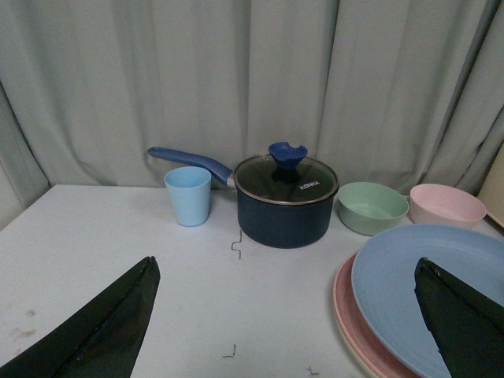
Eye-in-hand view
Along the approach vector, what's the offset from the TCP to the pink plate at x=366, y=348?
Approx. 13.5 centimeters
What side-to-side motion aligns the claw with the pink plate at x=366, y=348?
11.8 centimeters right
tell me up or down in the wrist image to point at the pink plate at x=366, y=348
Down
